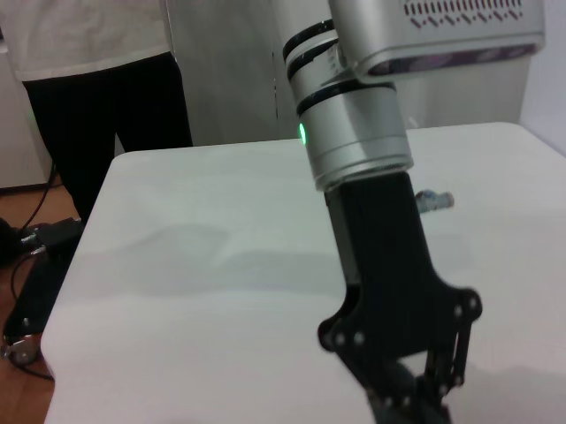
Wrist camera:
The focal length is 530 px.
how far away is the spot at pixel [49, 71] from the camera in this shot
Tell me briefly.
The estimated depth of the spot at pixel [49, 71] from the camera is 1050 mm.
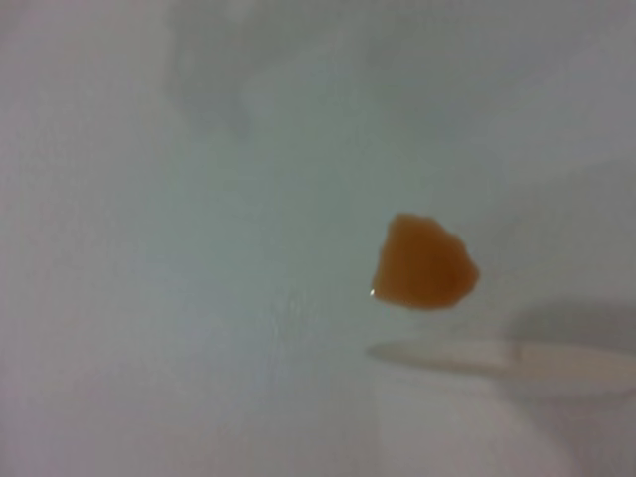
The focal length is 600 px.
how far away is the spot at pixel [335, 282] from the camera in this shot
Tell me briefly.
The estimated depth of the spot at pixel [335, 282] from the camera is 210 mm.
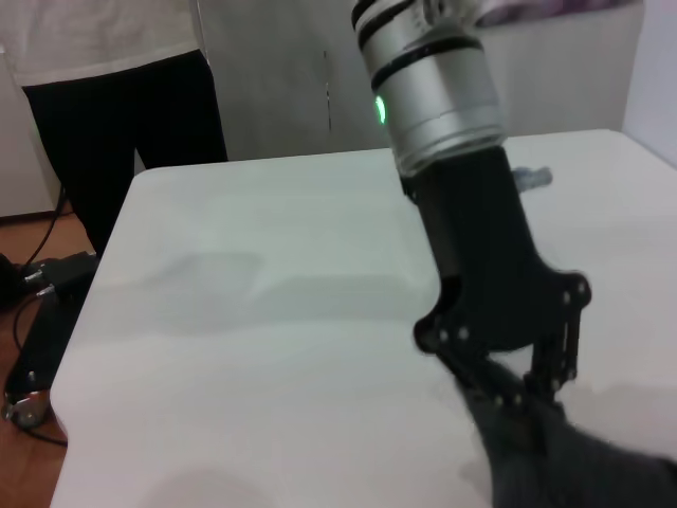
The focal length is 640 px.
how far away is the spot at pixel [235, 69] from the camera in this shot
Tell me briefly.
The estimated depth of the spot at pixel [235, 69] from the camera is 1574 mm.
